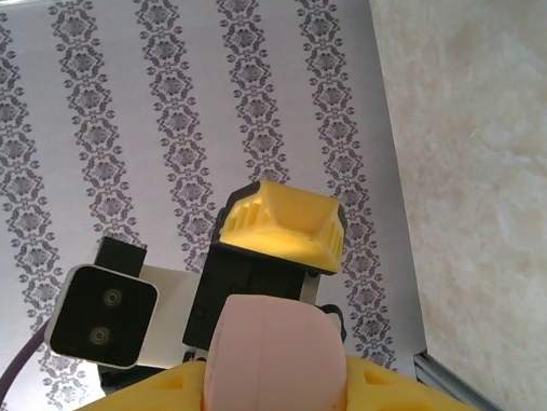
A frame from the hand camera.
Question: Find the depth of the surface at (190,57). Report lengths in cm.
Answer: about 72.4 cm

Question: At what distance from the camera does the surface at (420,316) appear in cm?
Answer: about 76.8 cm

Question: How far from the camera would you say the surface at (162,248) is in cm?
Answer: about 71.9 cm

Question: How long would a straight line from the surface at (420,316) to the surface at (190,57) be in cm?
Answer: about 61.1 cm

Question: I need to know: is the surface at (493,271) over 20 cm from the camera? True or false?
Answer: true

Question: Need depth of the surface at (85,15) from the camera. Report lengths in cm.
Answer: about 70.4 cm

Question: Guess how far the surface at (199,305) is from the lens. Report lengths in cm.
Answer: about 21.1 cm

